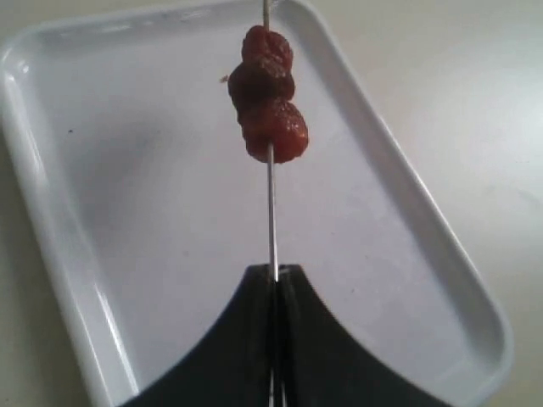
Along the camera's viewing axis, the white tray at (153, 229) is 19.6 cm out.
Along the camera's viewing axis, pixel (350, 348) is 7.5 cm out.
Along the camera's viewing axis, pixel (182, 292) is 18.8 cm out.
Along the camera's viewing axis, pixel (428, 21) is 31.6 cm out.
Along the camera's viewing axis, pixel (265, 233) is 21.0 cm out.
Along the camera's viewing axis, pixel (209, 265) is 19.6 cm out.
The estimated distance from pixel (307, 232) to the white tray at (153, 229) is 7.7 cm.
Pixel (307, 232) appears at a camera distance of 21.7 cm.
